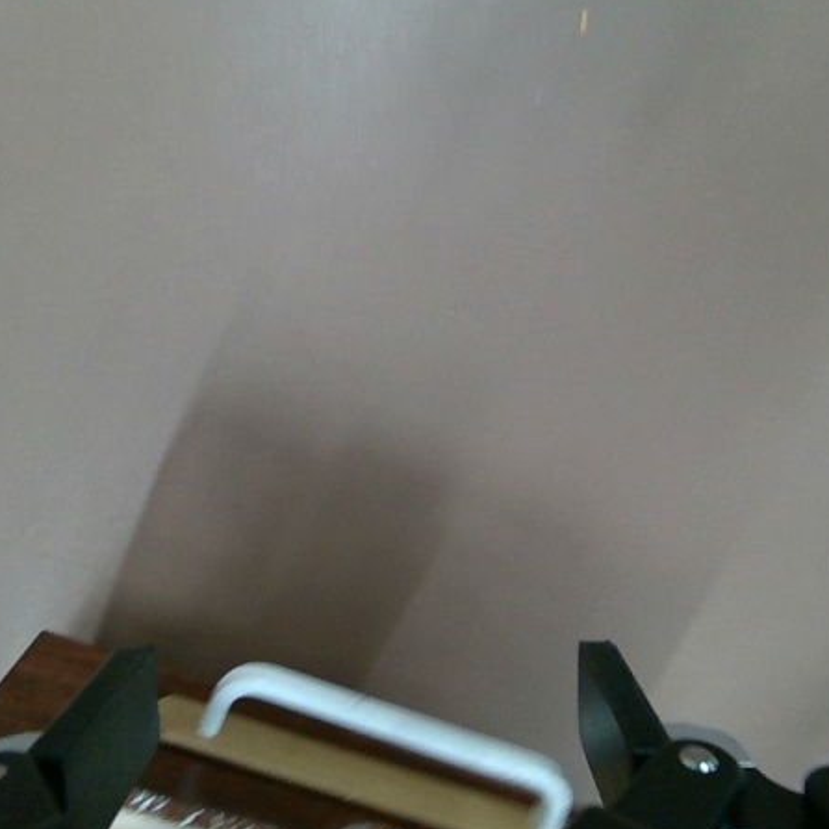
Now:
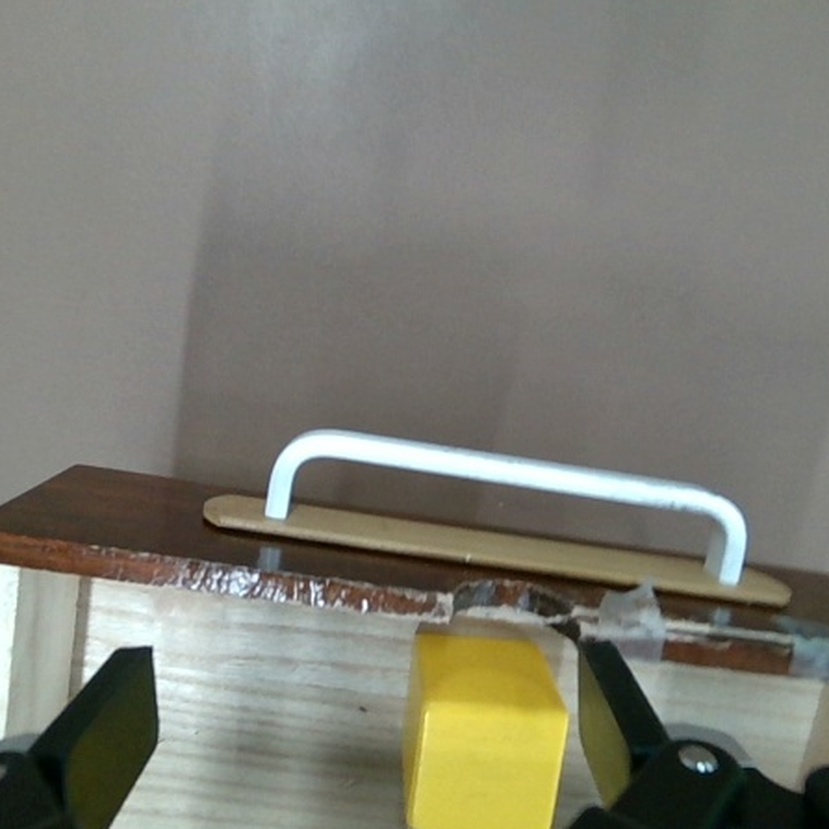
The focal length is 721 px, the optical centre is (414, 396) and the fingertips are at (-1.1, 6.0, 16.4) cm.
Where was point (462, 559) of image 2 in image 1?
[347, 796]
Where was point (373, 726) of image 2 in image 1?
out of view
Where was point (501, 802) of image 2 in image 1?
out of view
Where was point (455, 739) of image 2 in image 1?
out of view
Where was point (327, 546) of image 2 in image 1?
[241, 771]
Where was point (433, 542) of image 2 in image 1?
[327, 774]
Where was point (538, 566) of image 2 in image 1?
[405, 810]
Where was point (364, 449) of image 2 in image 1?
[289, 695]
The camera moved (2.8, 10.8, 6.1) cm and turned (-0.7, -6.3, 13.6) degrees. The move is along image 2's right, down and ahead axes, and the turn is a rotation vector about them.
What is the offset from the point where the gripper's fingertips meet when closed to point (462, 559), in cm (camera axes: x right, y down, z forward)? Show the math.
Same point in image 1: (347, 796)
Lens distortion: small
Corrected for the turn = (347, 796) rotated by (0.7, 6.3, -13.6) degrees = (520, 781)
Shift in y = 781 - 559 = 222 px
Pixels from centre = 781 - 396 = 385 px
Depth = (focal length * move down - pixels from centre * move ahead) / shift = (721 * 10.8 - 385 * 6.1) / 222 = (7786.8 - 2348.5) / 222 = 5438.3 / 222 = 24.5 cm
Right of the camera = (x - centre x) * depth / focal length = (462 - 414) * 24.5 / 721 = 1.6 cm
Down from the camera = (y - centre y) * depth / focal length = (559 - 396) * 24.5 / 721 = 5.5 cm
From the fingertips = (right, down, depth) - fingertips = (1.6, 5.5, 24.5) - (-1.1, 6.0, 16.4) = (2.7, -0.5, 8.1) cm
Between the fingers? no
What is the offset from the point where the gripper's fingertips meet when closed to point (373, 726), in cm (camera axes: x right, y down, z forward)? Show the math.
Same point in image 1: out of view, so can't triangulate
Depth by eye: about 28.8 cm
Right of the camera = (x - centre x) * depth / focal length = (373 - 414) * 28.8 / 721 = -1.6 cm
Down from the camera = (y - centre y) * depth / focal length = (726 - 396) * 28.8 / 721 = 13.2 cm
From the fingertips = (right, down, depth) - fingertips = (-1.6, 13.2, 28.8) - (-1.1, 6.0, 16.4) = (-0.5, 7.2, 12.4) cm
Between the fingers? no
